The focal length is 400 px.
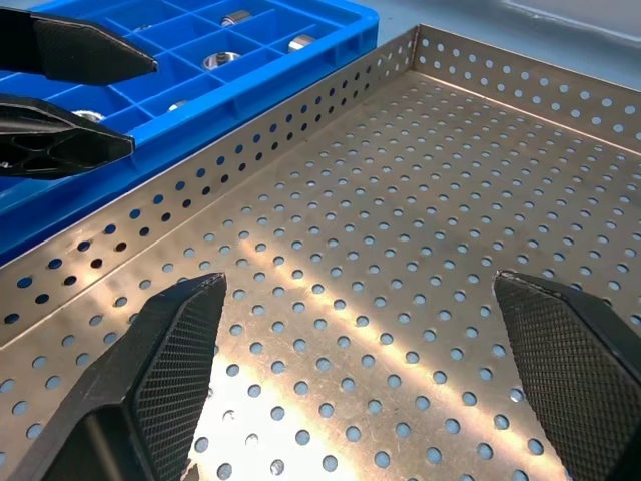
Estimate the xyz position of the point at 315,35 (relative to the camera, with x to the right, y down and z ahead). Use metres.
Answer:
(0.002, -0.205, 0.395)

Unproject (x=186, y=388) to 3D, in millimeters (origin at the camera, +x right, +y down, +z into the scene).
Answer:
(-24, 28, 75)

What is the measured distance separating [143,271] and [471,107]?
0.974 feet

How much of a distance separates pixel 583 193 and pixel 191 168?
0.269m

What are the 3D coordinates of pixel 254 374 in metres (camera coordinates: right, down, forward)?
(-0.030, 0.068, 0.200)

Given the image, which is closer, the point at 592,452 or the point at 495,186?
the point at 592,452

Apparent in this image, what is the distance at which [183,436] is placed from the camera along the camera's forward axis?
0.073 meters

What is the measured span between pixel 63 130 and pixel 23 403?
0.137m

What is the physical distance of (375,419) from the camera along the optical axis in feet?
0.607

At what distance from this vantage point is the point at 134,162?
0.803 ft

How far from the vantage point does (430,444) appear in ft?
0.583

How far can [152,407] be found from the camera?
0.205 ft

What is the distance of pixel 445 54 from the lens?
1.176ft

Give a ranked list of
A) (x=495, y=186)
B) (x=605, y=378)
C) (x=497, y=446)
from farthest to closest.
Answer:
(x=495, y=186) > (x=497, y=446) > (x=605, y=378)

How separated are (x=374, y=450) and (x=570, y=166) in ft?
0.822

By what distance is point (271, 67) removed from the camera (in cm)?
29.2

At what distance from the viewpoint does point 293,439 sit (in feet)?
0.593

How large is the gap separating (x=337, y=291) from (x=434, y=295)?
0.056m

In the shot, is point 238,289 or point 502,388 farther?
point 238,289

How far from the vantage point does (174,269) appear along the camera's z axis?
243mm

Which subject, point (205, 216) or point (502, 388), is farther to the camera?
point (205, 216)

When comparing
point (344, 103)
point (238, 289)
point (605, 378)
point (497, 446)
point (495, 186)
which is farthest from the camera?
point (344, 103)

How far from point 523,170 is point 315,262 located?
17.6 cm
